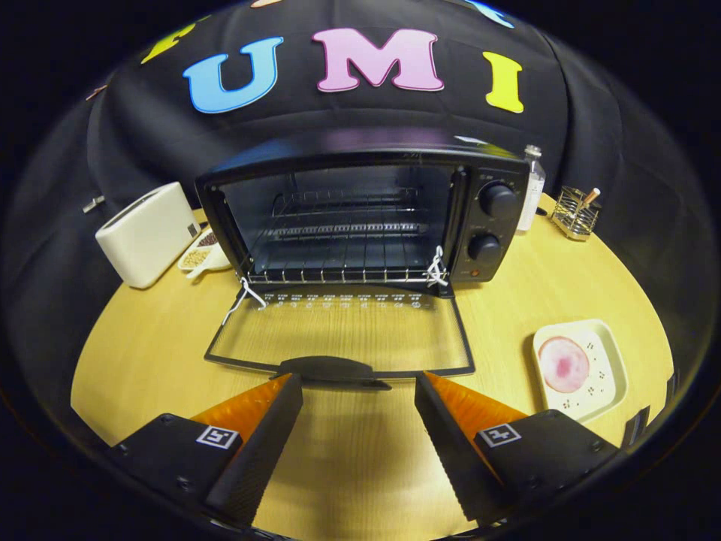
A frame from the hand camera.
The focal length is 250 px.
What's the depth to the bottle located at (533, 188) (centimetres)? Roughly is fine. I'd say 33 centimetres.
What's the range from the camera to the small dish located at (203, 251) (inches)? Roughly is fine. Looks like 16 inches.
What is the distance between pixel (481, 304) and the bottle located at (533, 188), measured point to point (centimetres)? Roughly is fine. Around 27 centimetres.
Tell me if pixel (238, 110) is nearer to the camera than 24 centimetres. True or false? False.
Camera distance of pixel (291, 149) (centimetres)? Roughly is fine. It's 22 centimetres away.
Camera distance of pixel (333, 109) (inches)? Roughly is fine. 22 inches or so.
